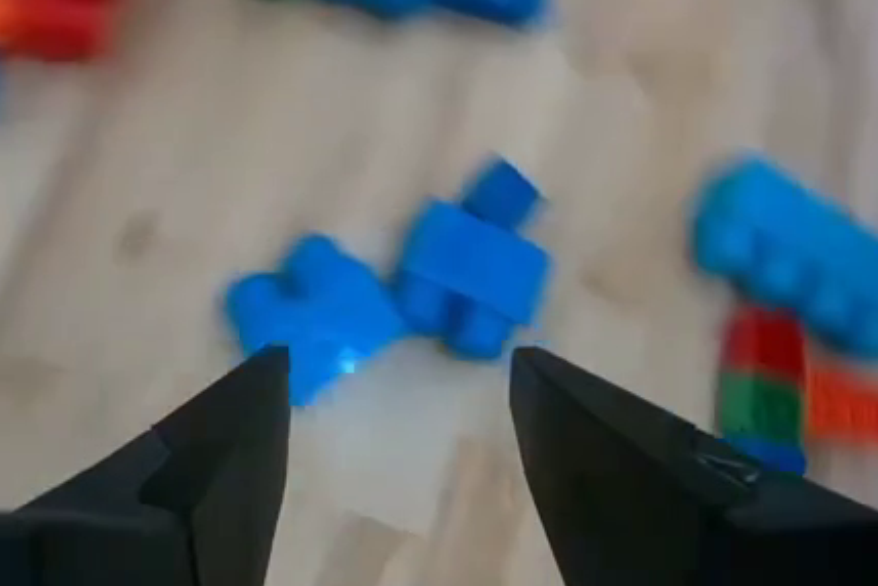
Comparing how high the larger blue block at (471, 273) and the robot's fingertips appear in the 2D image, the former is higher.
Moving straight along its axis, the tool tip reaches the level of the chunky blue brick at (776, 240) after 23.0 centimetres.
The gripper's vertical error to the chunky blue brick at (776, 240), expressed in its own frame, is 5.4 centimetres down.
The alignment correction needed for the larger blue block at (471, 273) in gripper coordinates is 4.7 centimetres right and 5.5 centimetres down.
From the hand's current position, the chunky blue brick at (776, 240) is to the right.
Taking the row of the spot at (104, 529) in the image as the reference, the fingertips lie above it.
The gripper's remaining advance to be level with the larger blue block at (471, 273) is 18.5 centimetres.
